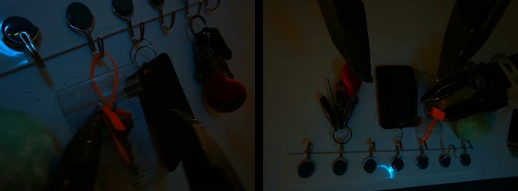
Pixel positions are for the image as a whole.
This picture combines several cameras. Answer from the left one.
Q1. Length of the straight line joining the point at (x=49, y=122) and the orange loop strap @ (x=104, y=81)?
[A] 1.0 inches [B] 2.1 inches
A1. [B] 2.1 inches

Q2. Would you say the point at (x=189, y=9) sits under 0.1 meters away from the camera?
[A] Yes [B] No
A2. [B] No

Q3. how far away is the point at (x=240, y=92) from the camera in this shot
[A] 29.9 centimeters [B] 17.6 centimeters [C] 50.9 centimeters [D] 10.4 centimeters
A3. [B] 17.6 centimeters

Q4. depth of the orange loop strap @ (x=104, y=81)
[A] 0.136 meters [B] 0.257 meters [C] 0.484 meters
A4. [A] 0.136 meters

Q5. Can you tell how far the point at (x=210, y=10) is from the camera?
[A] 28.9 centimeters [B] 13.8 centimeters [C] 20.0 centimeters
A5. [C] 20.0 centimeters

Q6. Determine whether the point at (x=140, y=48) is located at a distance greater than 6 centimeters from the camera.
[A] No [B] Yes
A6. [B] Yes

